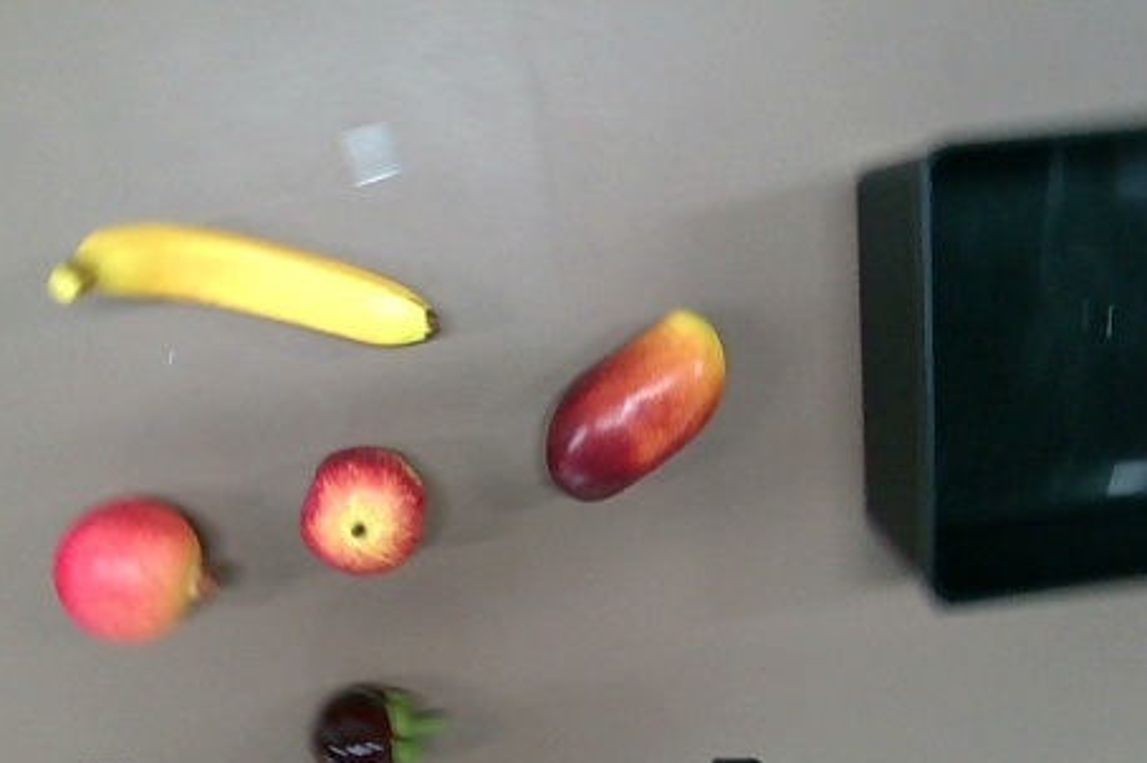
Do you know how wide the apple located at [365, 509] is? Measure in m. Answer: Something like 0.065 m.
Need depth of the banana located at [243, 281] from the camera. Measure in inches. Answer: It's roughly 20.1 in from the lens.
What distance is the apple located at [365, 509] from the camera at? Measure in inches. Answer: Roughly 20.4 in from the viewpoint.
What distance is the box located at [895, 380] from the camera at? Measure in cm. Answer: The box located at [895, 380] sits about 52.3 cm away.
